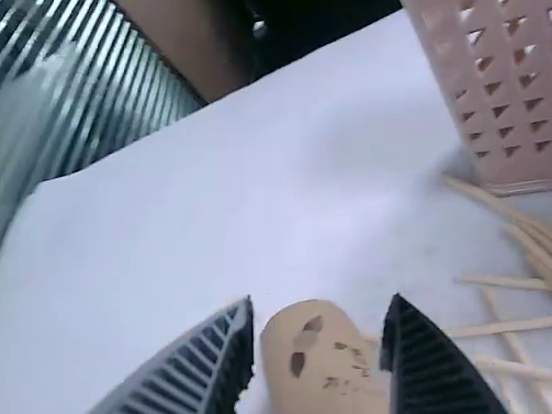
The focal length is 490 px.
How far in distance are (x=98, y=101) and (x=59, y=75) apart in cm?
7.8

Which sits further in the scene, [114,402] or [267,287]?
[267,287]

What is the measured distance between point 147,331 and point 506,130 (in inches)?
11.44

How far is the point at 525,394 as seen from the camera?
220 millimetres

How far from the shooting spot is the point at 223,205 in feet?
1.438

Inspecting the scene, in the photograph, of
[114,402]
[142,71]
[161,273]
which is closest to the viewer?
[114,402]

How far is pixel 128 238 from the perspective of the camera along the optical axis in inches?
19.10

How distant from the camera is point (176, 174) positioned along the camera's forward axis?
51.3 cm

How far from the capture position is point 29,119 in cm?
75.2

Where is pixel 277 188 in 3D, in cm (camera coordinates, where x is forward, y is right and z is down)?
(41.4, 0.1, -1.6)

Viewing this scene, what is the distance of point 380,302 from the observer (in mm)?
292

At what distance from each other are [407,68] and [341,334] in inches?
10.58

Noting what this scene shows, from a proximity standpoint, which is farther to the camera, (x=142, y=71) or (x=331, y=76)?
(x=142, y=71)

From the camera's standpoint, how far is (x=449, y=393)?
93mm

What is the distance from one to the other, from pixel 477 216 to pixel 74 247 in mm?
413

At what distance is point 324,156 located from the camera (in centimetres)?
40.6

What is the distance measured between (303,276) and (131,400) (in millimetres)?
251

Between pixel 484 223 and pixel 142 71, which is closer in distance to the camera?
pixel 484 223

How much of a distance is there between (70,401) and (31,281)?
194mm

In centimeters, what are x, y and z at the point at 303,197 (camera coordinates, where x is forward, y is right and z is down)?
(38.9, 2.2, -0.8)

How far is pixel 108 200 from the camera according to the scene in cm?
55.5

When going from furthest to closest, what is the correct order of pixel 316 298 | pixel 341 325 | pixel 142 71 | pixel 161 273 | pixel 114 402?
pixel 142 71
pixel 161 273
pixel 316 298
pixel 341 325
pixel 114 402

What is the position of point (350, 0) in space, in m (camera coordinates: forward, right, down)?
(0.636, 0.094, -0.260)
